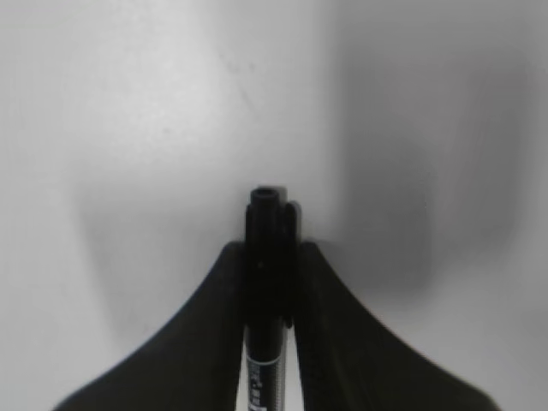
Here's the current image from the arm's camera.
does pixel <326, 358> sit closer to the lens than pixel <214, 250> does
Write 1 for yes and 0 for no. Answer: 1
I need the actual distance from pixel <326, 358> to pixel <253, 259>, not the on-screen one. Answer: 4.4 cm
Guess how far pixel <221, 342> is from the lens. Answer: 7.4 cm
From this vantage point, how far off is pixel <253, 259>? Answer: 11.1 cm
